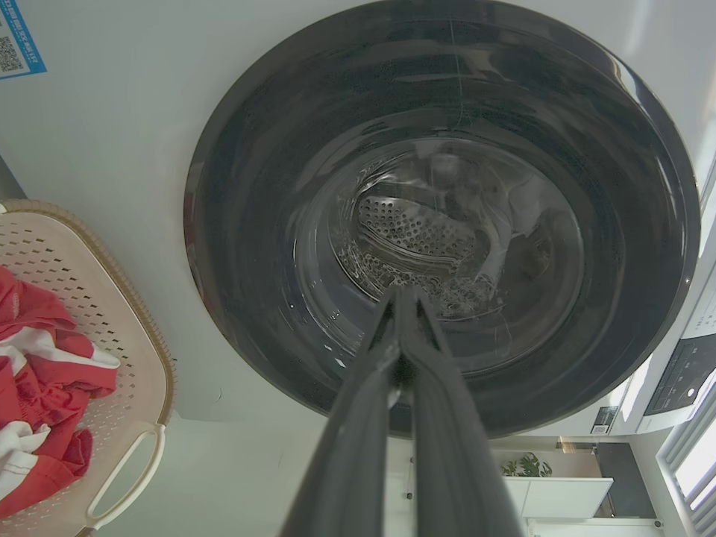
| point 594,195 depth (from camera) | 28.8 cm |
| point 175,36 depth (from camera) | 31.5 cm |
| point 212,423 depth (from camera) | 61.8 cm |
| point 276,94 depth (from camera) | 30.9 cm |
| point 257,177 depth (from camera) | 35.3 cm |
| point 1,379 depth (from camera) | 38.2 cm |
